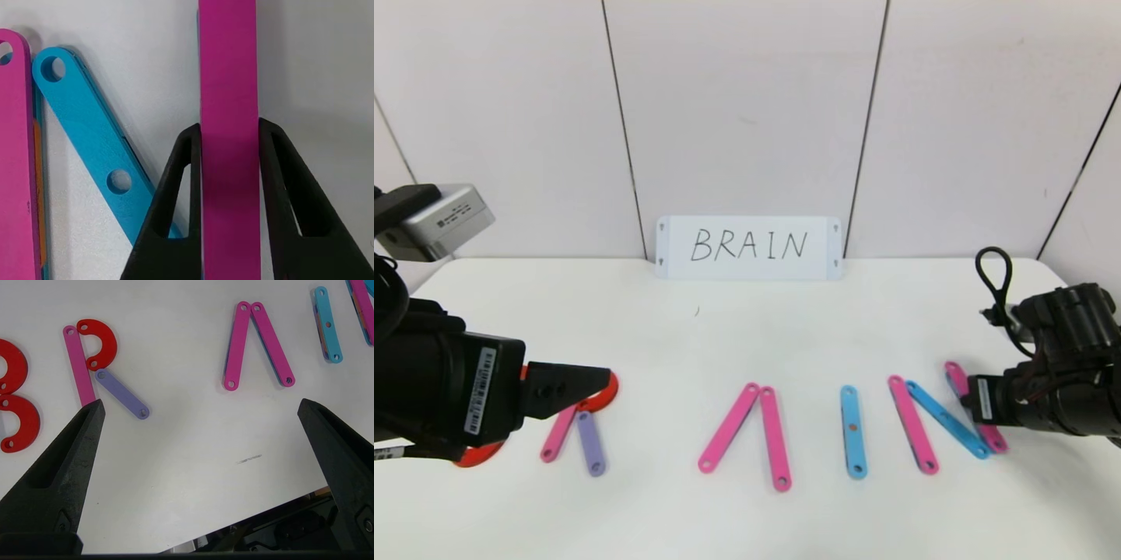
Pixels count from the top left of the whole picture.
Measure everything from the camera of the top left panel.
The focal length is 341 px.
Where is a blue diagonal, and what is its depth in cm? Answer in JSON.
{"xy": [96, 150], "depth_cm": 13.1}
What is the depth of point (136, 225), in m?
0.134
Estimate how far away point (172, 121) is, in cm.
13.7
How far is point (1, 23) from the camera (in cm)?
14.0
